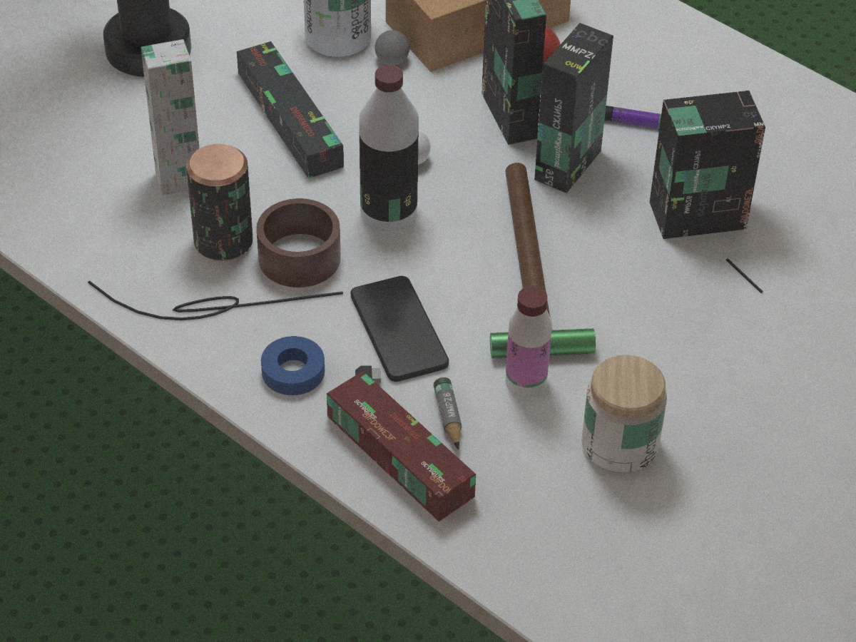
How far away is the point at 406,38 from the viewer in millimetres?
2396

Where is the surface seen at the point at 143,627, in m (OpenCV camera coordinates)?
(-0.388, 0.419, 2.681)

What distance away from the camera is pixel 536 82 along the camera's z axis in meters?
2.258

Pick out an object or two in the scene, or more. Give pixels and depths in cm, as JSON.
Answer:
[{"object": "can", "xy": [220, 202], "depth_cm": 210.8}]

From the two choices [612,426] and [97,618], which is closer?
[612,426]

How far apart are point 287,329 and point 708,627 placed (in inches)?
22.14

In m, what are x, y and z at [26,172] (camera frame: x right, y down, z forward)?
(-0.465, -0.171, 2.271)

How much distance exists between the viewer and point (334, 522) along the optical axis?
2.807 m

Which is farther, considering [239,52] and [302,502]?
[302,502]

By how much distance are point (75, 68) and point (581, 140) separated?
0.636 m

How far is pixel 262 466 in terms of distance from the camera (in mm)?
2875

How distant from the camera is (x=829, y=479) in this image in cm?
198.2

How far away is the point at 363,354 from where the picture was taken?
208.7cm

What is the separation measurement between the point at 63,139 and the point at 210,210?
11.45 inches

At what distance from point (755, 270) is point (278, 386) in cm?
55.3

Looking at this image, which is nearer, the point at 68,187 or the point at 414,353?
the point at 414,353

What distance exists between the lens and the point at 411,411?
80.12 inches

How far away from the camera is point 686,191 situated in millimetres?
2163
